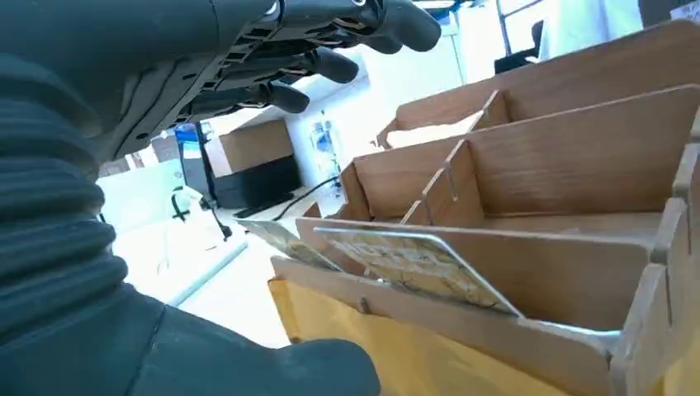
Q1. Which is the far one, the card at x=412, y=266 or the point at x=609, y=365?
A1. The card at x=412, y=266

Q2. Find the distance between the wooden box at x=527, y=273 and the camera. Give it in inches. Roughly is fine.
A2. About 5 inches

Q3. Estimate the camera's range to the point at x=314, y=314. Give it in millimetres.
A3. About 204 millimetres

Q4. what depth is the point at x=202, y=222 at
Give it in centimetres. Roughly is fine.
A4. About 52 centimetres

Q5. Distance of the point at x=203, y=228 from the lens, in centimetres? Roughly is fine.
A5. About 52 centimetres

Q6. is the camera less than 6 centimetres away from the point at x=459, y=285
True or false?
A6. False

